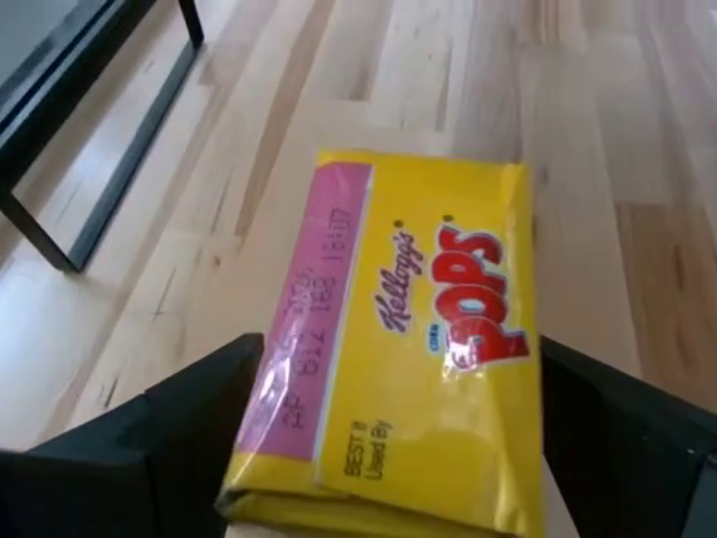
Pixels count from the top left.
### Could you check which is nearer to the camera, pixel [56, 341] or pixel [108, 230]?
pixel [56, 341]

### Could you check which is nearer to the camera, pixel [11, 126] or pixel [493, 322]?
pixel [493, 322]

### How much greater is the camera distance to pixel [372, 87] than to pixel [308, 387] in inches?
9.3

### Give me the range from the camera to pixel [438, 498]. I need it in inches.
2.5

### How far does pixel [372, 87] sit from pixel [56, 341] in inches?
8.9

